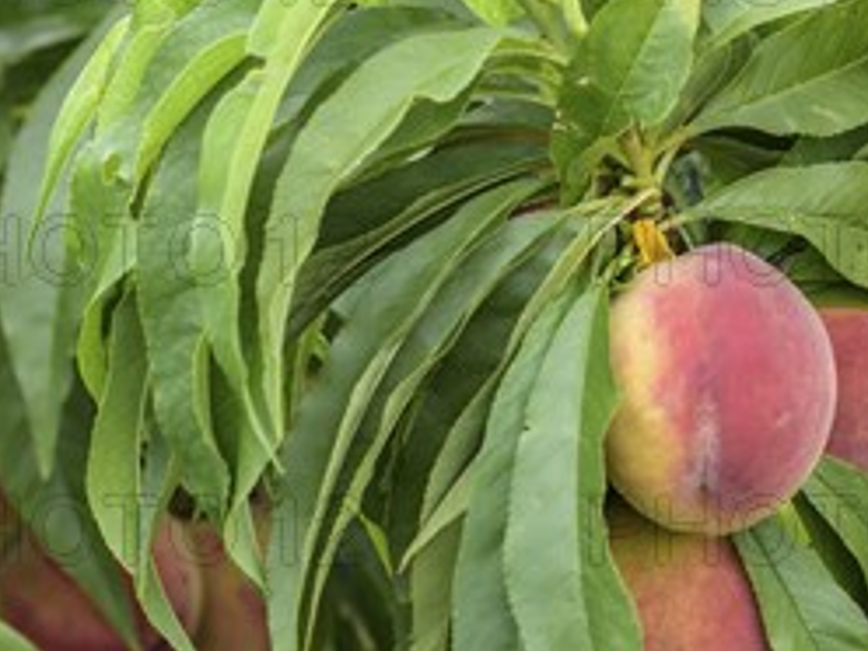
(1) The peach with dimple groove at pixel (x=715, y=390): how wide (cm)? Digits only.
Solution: 6.7
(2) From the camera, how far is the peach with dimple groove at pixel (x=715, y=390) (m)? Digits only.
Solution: 1.005
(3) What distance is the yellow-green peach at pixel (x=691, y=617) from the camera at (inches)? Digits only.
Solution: 41.2
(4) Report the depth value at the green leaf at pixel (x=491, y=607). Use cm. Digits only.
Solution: 101.6
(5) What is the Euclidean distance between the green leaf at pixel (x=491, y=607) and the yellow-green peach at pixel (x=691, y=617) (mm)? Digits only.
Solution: 55
